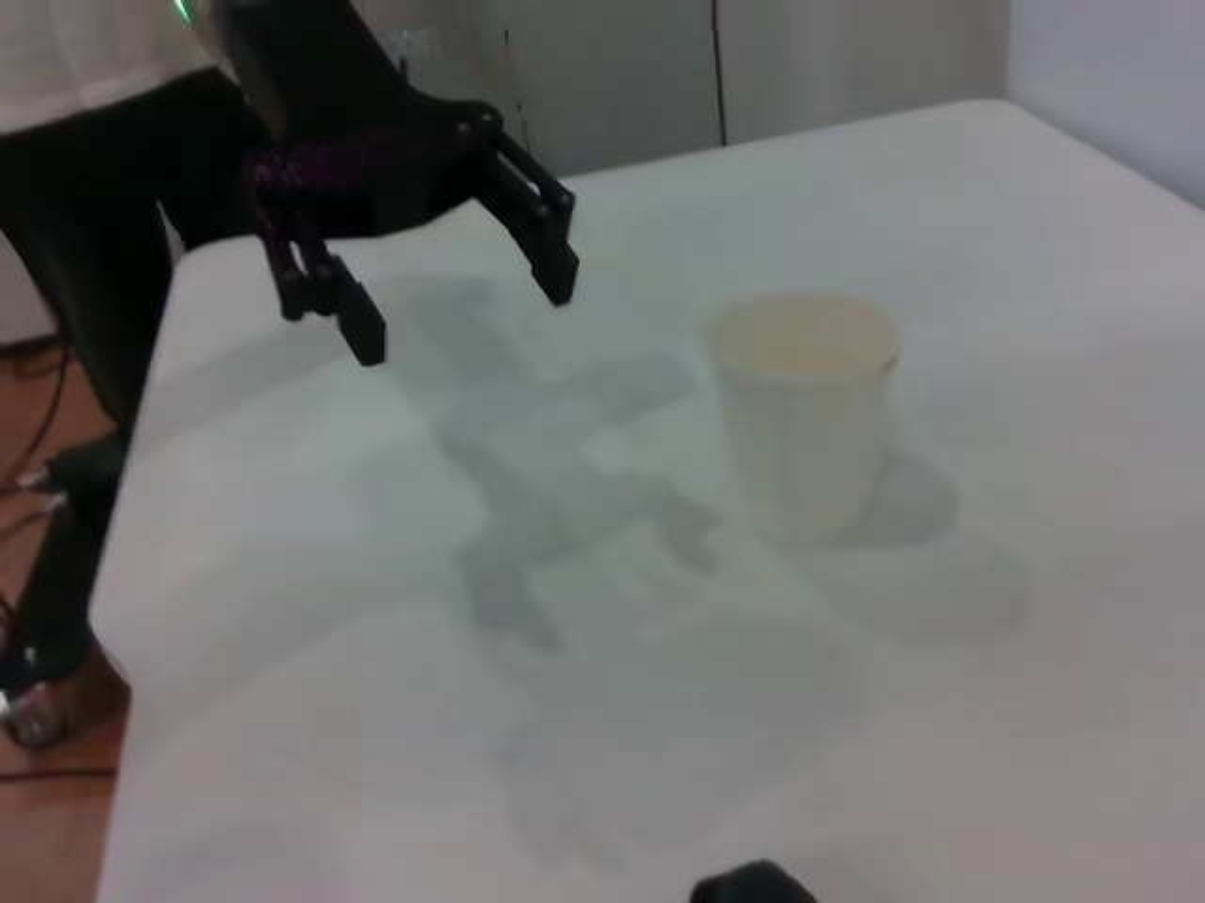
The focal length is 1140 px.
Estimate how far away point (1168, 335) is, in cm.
55.5
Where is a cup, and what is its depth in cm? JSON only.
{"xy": [825, 465], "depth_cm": 43.0}
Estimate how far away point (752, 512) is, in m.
0.459
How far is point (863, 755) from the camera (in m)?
0.361
